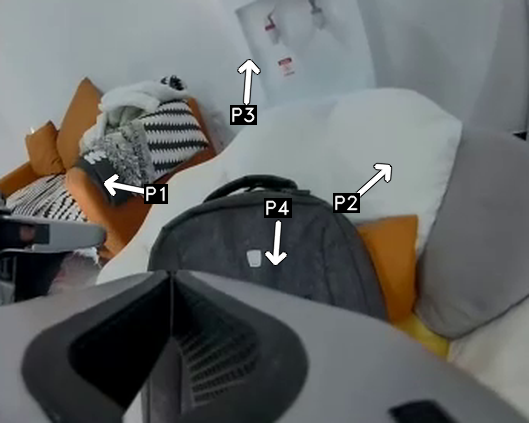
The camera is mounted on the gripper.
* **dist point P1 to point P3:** 0.475 meters.
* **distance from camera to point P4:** 0.335 meters.
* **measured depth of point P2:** 0.395 meters.
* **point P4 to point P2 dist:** 0.245 meters.
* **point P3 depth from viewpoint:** 0.503 meters.
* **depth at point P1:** 0.473 meters.
